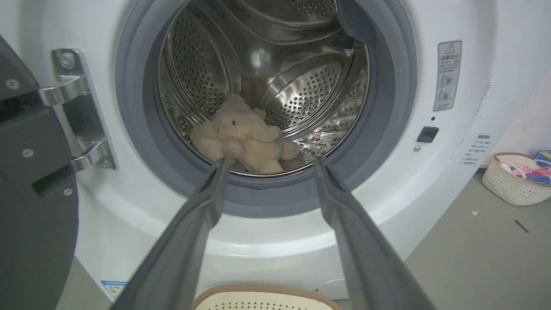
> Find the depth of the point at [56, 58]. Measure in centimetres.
Depth: 18.8 centimetres.
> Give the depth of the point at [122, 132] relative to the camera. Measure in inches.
I'd estimate 9.5 inches.
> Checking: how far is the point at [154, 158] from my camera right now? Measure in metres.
The camera is 0.261 metres from the point at [154, 158].
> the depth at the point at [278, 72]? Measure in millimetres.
Looks like 588 millimetres.
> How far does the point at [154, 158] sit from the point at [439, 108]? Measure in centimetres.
They're about 35.6 centimetres apart.
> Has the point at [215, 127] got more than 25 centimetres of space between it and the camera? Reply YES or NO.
YES
